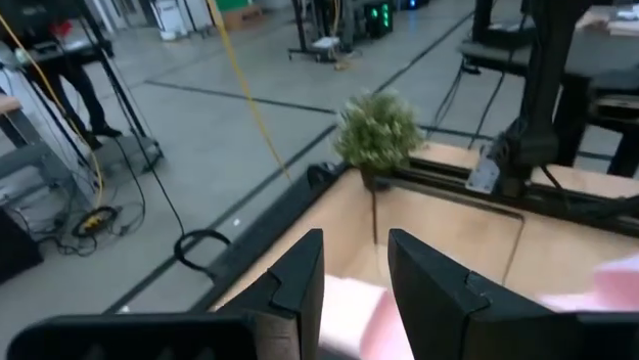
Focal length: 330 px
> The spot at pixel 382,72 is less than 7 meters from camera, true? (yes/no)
Yes.
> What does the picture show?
A robot gripper reaches over a light wooden work surface with a green plant and pink items on it, in a room with a grey floor, cables and equipment.
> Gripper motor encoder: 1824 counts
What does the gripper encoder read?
The gripper motor encoder reads 1824 counts.
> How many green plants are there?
One
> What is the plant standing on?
A light wooden surface
